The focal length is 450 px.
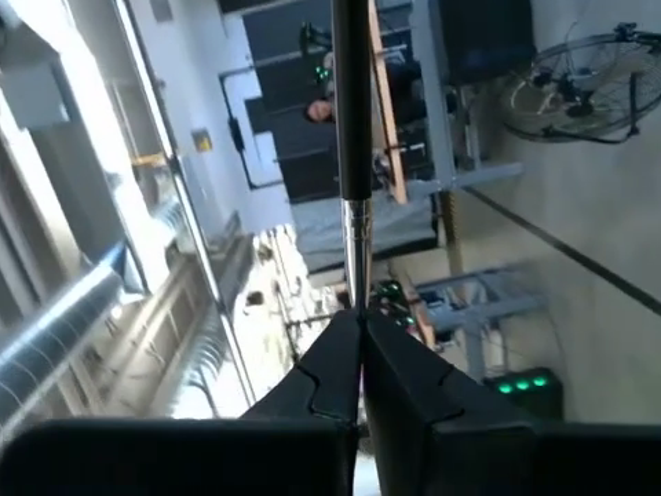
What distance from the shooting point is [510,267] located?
348.4 centimetres

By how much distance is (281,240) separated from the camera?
16.009 ft

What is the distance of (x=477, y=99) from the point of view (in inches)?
114.75

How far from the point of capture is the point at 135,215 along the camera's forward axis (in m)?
2.951

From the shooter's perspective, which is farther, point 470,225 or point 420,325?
point 470,225

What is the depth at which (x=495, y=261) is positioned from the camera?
12.449 feet

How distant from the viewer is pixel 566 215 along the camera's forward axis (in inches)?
99.32

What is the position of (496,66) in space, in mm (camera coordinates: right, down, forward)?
(924, -1010, 2515)

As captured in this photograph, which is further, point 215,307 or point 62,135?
point 215,307

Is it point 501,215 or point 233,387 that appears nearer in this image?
point 501,215

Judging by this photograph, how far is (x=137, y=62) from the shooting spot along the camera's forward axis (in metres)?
3.043

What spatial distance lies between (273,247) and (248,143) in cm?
123.2

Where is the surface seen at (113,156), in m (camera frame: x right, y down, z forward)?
(-1.399, -0.590, 2.821)

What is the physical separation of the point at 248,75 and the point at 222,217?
134.4 centimetres

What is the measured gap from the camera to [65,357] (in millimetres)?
2024

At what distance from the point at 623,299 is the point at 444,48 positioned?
159.3 centimetres

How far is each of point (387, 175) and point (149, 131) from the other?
1904 mm
